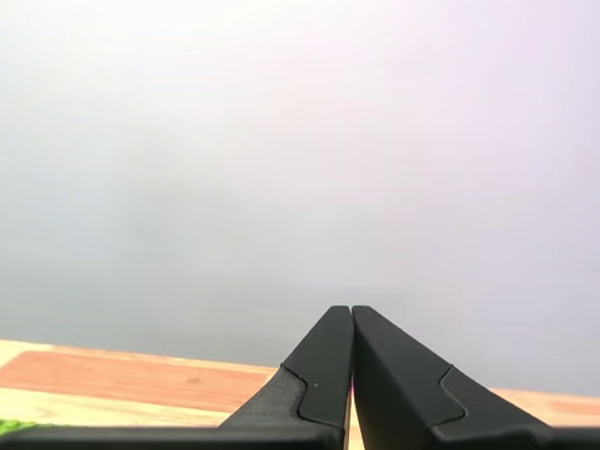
Question: For this image, determine the depth of pixel x=196, y=156. A rough figure will do.
Answer: 102 cm

Question: For this image, determine the depth of pixel x=42, y=220. A rough figure will do.
Answer: 109 cm

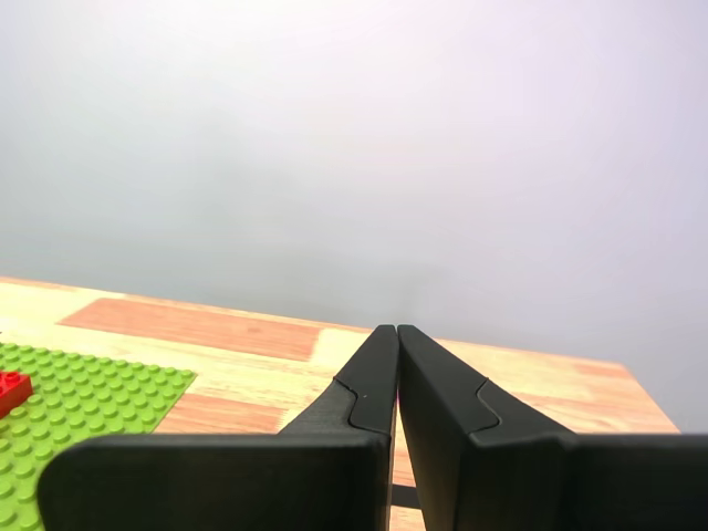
Question: For this image, determine the depth of pixel x=492, y=87. A rough figure will do.
Answer: 89 cm

Question: For this image, determine the depth of pixel x=349, y=284. A rough figure will do.
Answer: 107 cm

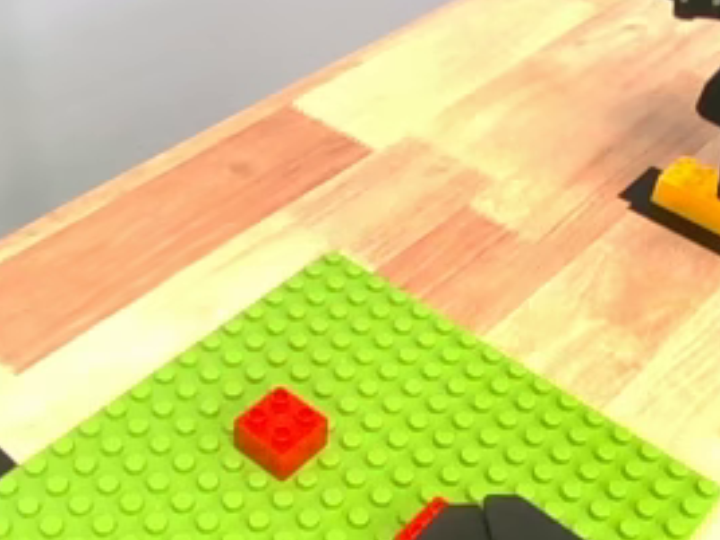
Question: For this image, determine the depth of pixel x=68, y=60. A rough figure will do.
Answer: 126 cm

Question: For this image, determine the depth of pixel x=377, y=55. A rough figure will do.
Answer: 80 cm

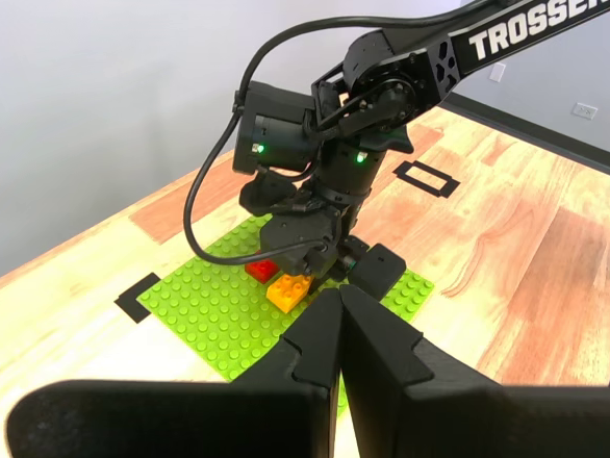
Question: For this image, determine the depth of pixel x=146, y=178. A rough figure will do.
Answer: 123 cm

Question: For this image, determine the depth of pixel x=76, y=157. A rough figure will do.
Answer: 102 cm

